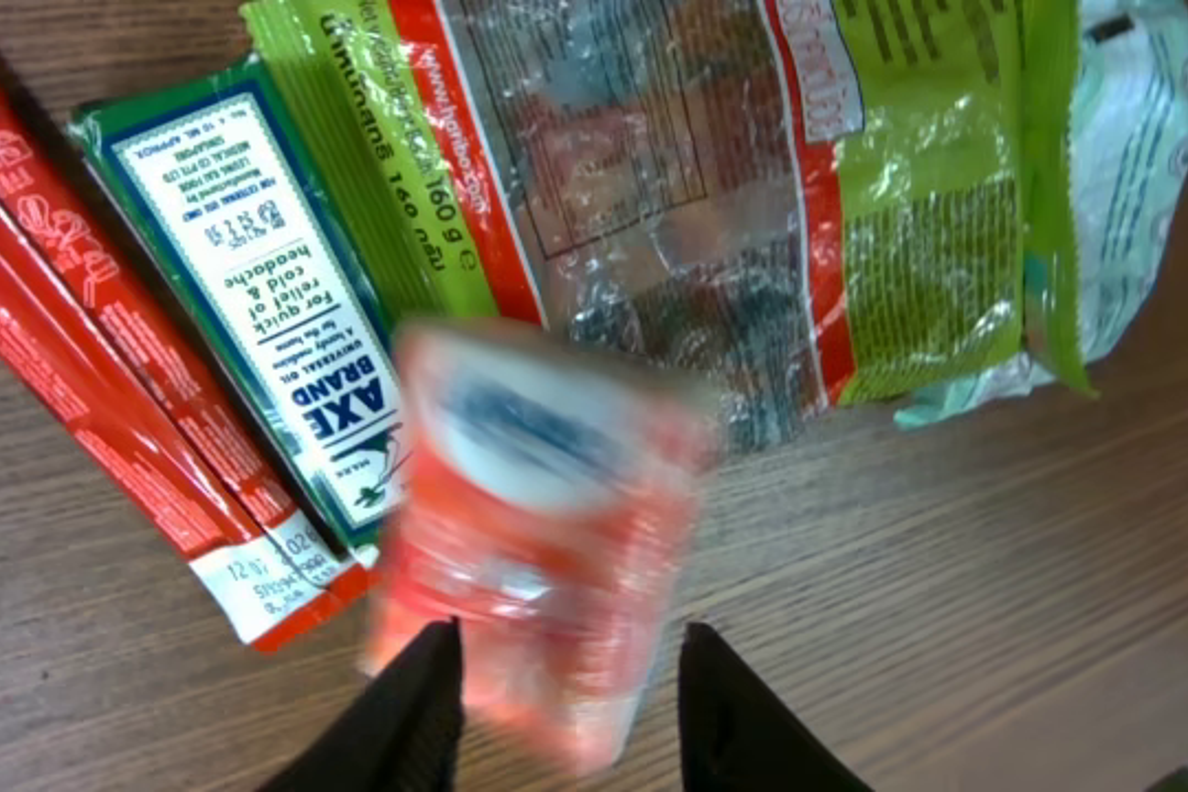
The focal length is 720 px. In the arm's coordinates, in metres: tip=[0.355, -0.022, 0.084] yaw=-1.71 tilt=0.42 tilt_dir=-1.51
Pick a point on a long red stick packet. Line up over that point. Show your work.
Long red stick packet: pixel (276, 579)
Going straight down, the gripper lands at: (419, 414)
Gap right in the image: about -0.038 m
Gap up in the image: about -0.031 m
Image right, in the arm's axes = (cos(yaw), sin(yaw)) = (cos(-1.71), sin(-1.71)) = (-0.139, -0.990)
Image up, in the arm's axes = (-sin(yaw), cos(yaw)) = (0.990, -0.139)
Move = gap right * image right + gap up * image up = -0.038 * (-0.139, -0.990) + (-0.031) * (0.990, -0.139) = (-0.025, 0.042) m
Target = tip + move = (0.355, -0.022) + (-0.025, 0.042) = (0.330, 0.020) m
Length of the move = sqrt((-0.025)^2 + 0.042^2) = 0.049 m
Lined up before the move (within 0.02 m)? 0.049 >= 0.02, so no
